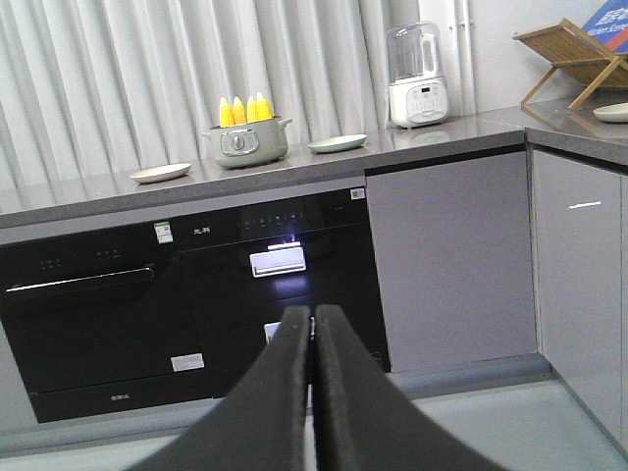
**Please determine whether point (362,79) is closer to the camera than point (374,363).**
No

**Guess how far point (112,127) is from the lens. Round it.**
2.0 meters

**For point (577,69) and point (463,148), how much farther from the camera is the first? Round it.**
0.3 meters

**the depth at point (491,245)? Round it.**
1.5 meters

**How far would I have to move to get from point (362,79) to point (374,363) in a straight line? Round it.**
1.9 meters

